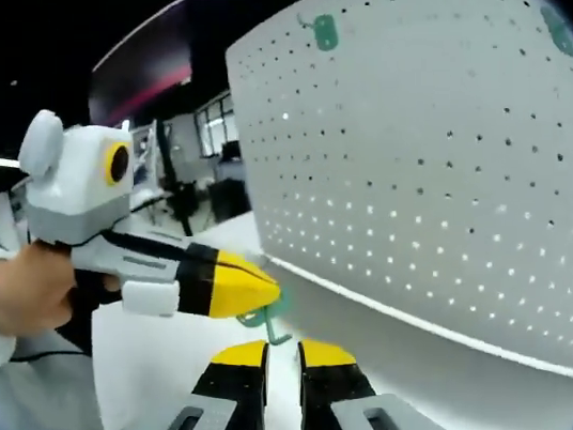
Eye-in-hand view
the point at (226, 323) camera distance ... 263mm
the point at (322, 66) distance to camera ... 194mm
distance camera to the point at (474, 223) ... 139mm
